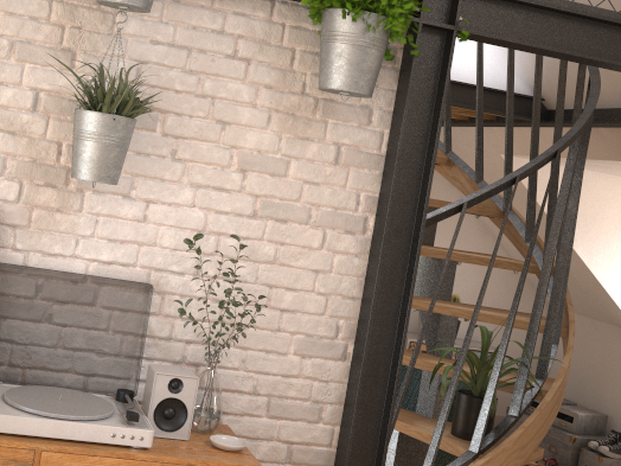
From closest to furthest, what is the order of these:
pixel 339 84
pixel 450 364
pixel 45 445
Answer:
pixel 45 445 → pixel 339 84 → pixel 450 364

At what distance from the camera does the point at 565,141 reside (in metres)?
4.14

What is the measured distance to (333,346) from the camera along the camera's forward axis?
3.55 m

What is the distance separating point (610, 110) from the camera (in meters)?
5.82

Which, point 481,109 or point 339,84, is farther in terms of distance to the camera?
point 481,109

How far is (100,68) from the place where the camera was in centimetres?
311

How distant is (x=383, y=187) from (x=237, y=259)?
0.54m

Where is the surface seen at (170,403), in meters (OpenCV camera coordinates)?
(-0.42, 0.50, 3.13)

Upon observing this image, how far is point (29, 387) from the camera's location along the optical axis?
123 inches

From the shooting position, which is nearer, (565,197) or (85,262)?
(85,262)

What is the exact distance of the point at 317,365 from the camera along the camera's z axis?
3.54 meters

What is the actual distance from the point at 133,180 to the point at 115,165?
10.1 inches

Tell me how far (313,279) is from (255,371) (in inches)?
14.0

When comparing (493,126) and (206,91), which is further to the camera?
(493,126)

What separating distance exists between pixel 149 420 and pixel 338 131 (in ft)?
3.66

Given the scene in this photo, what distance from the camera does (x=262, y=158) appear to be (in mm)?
3408

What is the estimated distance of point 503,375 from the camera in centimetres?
429

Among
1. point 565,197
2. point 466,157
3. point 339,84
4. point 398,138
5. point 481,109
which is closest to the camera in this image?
point 339,84

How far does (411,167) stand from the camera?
3530mm

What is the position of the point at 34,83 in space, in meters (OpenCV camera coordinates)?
(-0.85, -0.46, 3.16)

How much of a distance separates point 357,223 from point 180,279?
2.04 feet

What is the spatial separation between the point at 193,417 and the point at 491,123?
425cm

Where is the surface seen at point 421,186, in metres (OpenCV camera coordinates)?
(0.37, -0.16, 3.54)
